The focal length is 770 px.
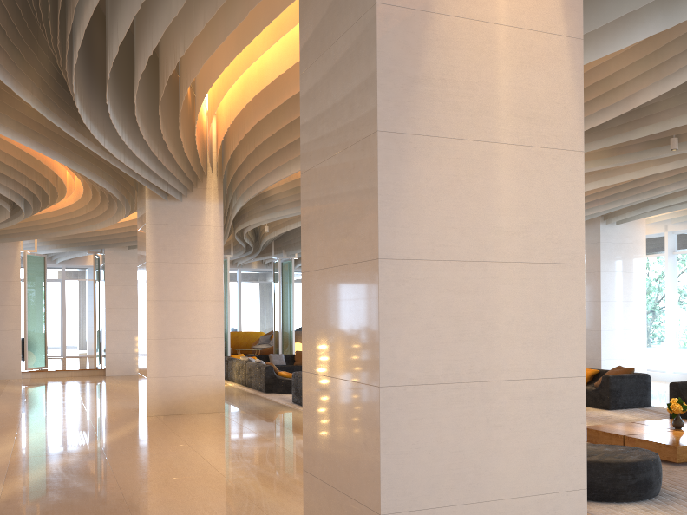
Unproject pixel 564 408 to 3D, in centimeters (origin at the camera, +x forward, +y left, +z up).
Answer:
(408, -120, -82)

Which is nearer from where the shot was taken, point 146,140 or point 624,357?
point 146,140

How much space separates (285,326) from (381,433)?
20840 mm

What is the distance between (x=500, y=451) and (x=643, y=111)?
5.34 meters

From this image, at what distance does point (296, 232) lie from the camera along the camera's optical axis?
2198cm

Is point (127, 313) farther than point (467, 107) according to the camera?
Yes

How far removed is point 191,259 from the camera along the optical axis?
13018mm

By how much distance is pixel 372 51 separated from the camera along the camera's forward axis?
3.88m

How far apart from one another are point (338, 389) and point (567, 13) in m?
2.43

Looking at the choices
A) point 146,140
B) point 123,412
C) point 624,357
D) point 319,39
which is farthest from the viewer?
point 624,357

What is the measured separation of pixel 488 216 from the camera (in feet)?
13.1

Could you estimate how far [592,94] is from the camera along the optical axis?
7.35m

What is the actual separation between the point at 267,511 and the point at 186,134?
6.27m

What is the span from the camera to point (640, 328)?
53.3 feet

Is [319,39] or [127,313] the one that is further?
[127,313]

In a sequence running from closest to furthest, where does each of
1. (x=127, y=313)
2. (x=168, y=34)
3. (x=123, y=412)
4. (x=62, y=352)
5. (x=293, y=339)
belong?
1. (x=168, y=34)
2. (x=123, y=412)
3. (x=127, y=313)
4. (x=293, y=339)
5. (x=62, y=352)

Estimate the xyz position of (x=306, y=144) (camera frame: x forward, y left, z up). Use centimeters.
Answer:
(486, 22, 70)

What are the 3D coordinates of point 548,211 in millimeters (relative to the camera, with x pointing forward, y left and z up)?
(4130, -1112, 253)

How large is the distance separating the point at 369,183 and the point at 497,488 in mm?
1713

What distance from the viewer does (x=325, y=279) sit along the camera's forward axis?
448cm

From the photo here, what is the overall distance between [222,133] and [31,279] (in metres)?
13.4

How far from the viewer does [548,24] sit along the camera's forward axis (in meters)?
4.21

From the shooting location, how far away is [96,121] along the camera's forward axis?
852cm
